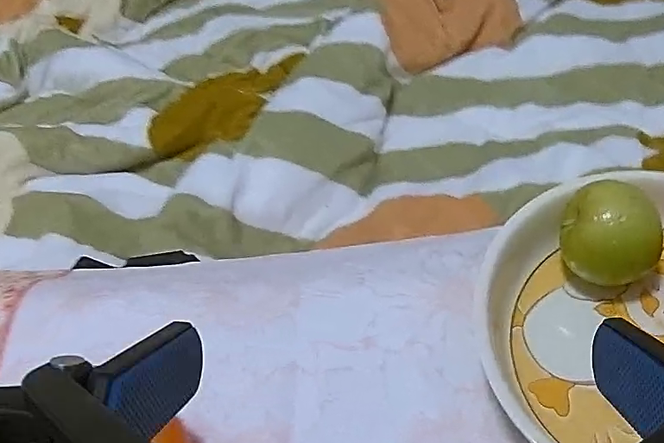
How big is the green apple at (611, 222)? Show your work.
Real size ≈ 5.3 cm
Opposite edges: (611, 180), (611, 285)
Apparent size = 285 − 180 = 105 px
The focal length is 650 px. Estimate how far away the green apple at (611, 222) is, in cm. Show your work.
Depth = focal length × real size ÷ apparent size = 650 × 5.3 ÷ 105 = 32.8 cm
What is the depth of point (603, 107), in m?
0.753
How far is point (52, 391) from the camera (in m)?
0.087
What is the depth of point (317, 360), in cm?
30.5
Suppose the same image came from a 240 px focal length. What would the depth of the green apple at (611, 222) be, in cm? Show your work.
Depth = focal length × real size ÷ apparent size = 240 × 5.3 ÷ 105 = 12.1 cm
